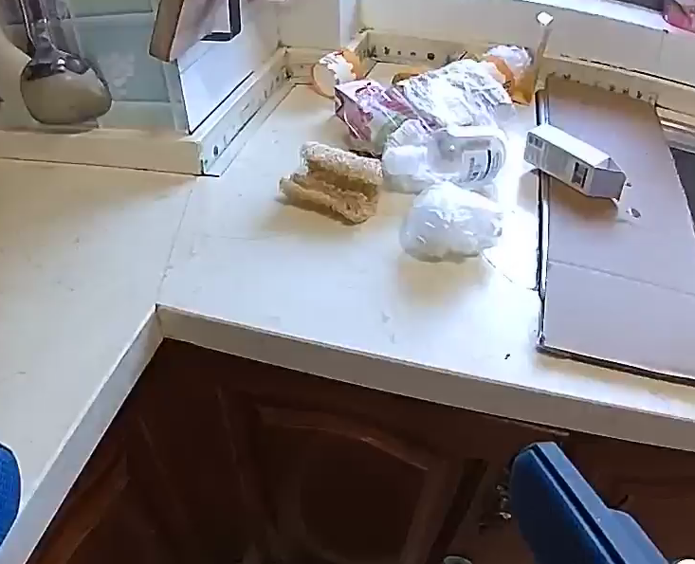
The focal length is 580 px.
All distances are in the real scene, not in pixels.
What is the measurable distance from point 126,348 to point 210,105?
30.3cm

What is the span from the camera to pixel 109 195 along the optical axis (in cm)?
56.8

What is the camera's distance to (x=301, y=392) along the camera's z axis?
0.488 metres

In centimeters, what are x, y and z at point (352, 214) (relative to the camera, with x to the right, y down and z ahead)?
(0.5, -6.0, 52.2)

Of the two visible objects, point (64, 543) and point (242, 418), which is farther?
point (242, 418)

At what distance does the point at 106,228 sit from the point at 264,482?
336 mm

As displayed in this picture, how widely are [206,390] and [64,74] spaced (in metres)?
0.351

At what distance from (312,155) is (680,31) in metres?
0.599

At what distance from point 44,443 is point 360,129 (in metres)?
0.425

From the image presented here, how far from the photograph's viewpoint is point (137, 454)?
514 millimetres

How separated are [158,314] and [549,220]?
1.175ft

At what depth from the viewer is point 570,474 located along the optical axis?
100mm

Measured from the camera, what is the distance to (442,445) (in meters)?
0.480

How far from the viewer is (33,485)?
13.01 inches

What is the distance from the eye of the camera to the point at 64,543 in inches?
15.78

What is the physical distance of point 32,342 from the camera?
1.381 feet

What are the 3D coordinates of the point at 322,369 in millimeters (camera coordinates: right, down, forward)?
(-18, 66, 443)

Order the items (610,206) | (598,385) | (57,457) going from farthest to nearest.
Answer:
(610,206)
(598,385)
(57,457)

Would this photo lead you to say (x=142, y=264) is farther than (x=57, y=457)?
Yes

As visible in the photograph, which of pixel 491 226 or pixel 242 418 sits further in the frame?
pixel 242 418

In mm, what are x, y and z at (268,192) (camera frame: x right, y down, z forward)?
(-76, -88, 568)

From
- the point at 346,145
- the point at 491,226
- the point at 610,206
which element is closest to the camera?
the point at 491,226

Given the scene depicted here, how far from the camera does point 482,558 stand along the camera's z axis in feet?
1.999
